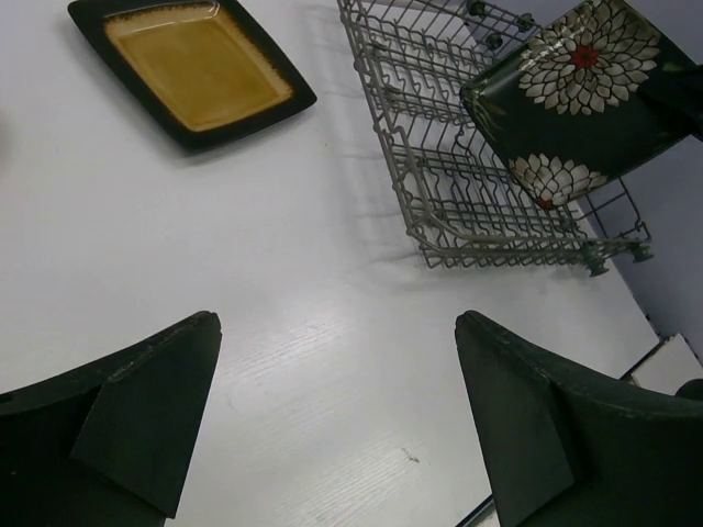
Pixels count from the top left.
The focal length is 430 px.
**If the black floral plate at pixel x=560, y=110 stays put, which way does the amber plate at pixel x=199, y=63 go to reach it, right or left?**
Right.

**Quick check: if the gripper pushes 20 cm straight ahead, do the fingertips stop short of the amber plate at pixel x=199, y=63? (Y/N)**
Y.

